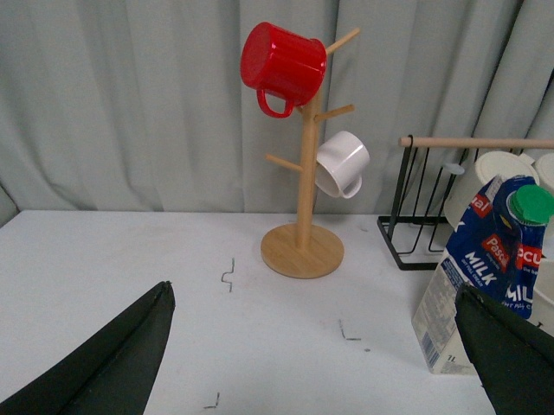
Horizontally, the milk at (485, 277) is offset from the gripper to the right.
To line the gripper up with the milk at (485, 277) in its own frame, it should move 18.2 cm right and 13.8 cm down.
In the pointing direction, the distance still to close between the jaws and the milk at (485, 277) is 16.4 cm.
